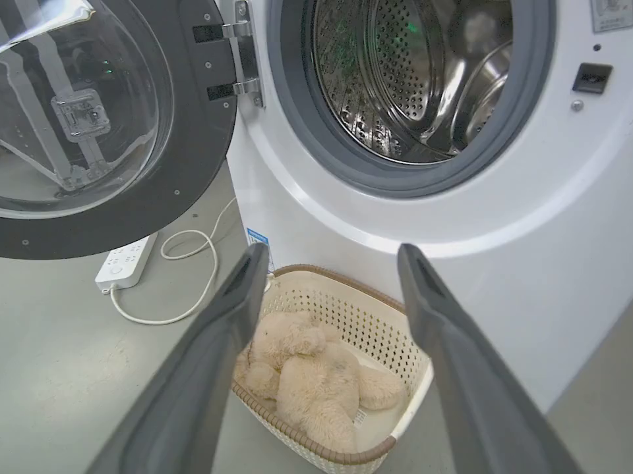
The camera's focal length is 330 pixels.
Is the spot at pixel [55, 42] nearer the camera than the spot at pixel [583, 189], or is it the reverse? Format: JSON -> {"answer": "spot at pixel [583, 189]"}
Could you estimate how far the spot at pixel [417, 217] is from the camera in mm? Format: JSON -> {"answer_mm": 416}
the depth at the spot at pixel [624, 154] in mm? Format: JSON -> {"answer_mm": 233}
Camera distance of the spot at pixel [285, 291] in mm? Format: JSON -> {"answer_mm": 583}
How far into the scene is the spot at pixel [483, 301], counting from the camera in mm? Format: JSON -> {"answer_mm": 391}
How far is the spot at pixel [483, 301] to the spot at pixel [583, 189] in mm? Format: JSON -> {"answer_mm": 175}
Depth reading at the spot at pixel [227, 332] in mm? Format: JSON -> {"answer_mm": 78}
